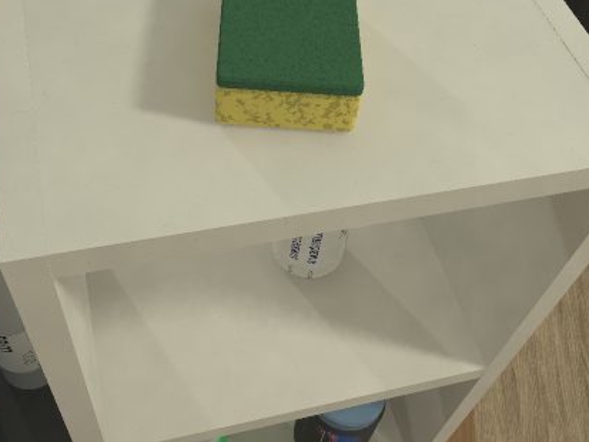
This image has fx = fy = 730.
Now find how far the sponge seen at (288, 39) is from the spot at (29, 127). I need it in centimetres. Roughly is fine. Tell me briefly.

Close to 12 centimetres.

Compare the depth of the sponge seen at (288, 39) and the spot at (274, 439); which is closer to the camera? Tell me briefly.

Should be the sponge seen at (288, 39).

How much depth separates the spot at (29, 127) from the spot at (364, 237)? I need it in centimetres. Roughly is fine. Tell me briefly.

Around 26 centimetres, I think.

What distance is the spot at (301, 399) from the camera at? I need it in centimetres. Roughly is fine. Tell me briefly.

Depth: 49 centimetres.

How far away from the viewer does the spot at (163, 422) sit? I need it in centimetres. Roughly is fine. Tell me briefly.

47 centimetres from the camera.

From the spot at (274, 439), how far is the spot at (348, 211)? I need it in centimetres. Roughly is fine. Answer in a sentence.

I'd say 45 centimetres.

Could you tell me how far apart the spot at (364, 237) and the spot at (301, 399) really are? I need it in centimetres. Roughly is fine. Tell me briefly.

~14 centimetres

